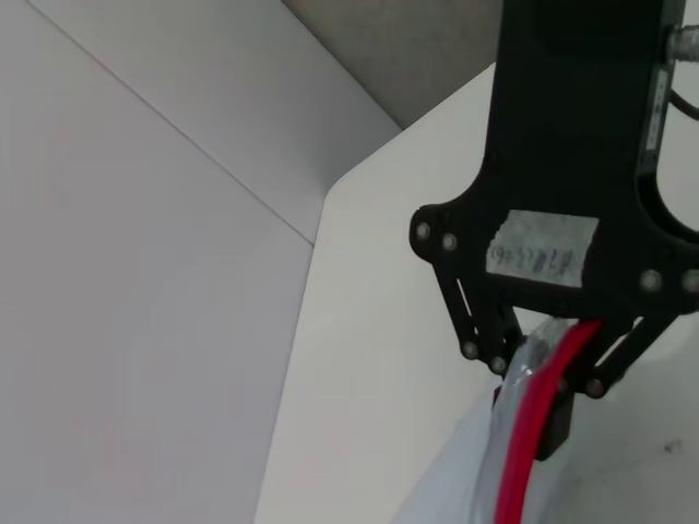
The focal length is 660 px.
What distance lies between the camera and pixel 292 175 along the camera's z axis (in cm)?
64.0

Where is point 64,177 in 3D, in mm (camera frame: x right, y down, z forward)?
(-191, -61, 463)

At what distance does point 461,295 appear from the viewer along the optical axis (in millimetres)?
154

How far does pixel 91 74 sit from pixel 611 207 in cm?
47.6

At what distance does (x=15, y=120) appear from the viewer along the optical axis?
455mm

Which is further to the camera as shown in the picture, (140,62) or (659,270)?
(140,62)

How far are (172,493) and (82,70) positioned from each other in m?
0.319

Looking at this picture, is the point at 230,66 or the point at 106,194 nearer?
the point at 106,194

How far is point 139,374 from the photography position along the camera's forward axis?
442 millimetres

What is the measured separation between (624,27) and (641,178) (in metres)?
0.028

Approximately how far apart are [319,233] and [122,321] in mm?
235

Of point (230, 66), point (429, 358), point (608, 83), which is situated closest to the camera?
point (608, 83)

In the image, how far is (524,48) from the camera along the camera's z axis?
0.133 metres

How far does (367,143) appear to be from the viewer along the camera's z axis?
0.758 meters

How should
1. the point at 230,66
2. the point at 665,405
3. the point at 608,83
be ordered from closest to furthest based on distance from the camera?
the point at 608,83 → the point at 665,405 → the point at 230,66

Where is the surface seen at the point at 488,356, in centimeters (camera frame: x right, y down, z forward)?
(3.4, 2.1, 15.4)

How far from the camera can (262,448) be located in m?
0.487

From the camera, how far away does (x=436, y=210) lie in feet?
0.498

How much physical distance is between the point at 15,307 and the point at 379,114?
509 millimetres

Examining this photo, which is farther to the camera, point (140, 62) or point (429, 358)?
point (140, 62)

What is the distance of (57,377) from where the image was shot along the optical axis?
402 mm

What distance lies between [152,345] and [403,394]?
0.602 ft

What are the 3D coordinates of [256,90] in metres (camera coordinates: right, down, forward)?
(-0.084, -0.170, 0.648)
